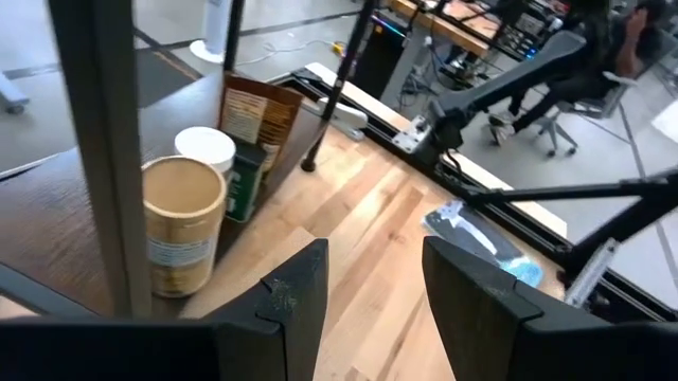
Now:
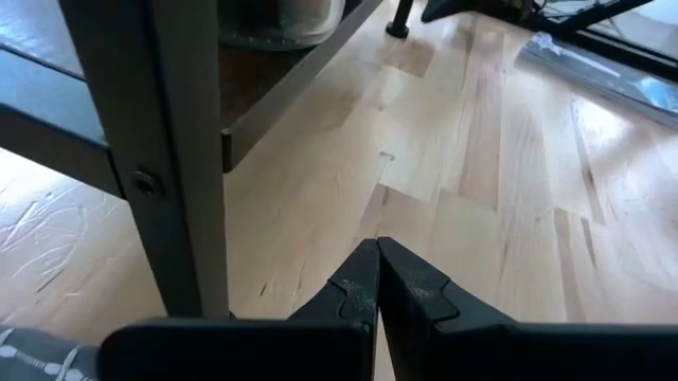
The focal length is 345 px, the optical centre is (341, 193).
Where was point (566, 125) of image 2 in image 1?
[412, 298]
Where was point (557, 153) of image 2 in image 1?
[386, 324]
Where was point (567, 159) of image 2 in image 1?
[391, 329]
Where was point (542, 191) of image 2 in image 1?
[352, 354]
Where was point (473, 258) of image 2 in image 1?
out of view
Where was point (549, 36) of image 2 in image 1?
[459, 205]
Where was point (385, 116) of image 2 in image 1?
hidden
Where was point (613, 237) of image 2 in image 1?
out of view
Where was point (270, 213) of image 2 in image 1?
hidden
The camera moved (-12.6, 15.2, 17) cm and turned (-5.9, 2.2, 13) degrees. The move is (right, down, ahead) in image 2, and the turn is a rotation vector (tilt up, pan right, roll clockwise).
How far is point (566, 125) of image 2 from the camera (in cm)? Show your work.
Same point in image 1: (412, 298)
Lens distortion: small
With the camera's turn undone = (412, 298) rotated by (5.9, -2.2, -13) degrees = (414, 243)
Parallax in x = 414 - 566 = -152 px
Pixels from centre = 414 - 341 = 73 px
Depth = (focal length × move right - pixels from centre × move ahead) / parallax = (345 × (-12.6) - 73 × 17) / (-152) = (-4347 - 1241) / (-152) = -5588 / (-152) = 36.8 cm
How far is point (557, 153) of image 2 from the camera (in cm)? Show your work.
Same point in image 1: (386, 324)
Lens distortion: small
With the camera's turn undone = (386, 324) rotated by (5.9, -2.2, -13) degrees = (395, 273)
Parallax in x = 395 - 557 = -162 px
Pixels from centre = 395 - 341 = 54 px
Depth = (focal length × move right - pixels from centre × move ahead) / parallax = (345 × (-12.6) - 54 × 17) / (-162) = (-4347 - 918) / (-162) = -5265 / (-162) = 32.5 cm
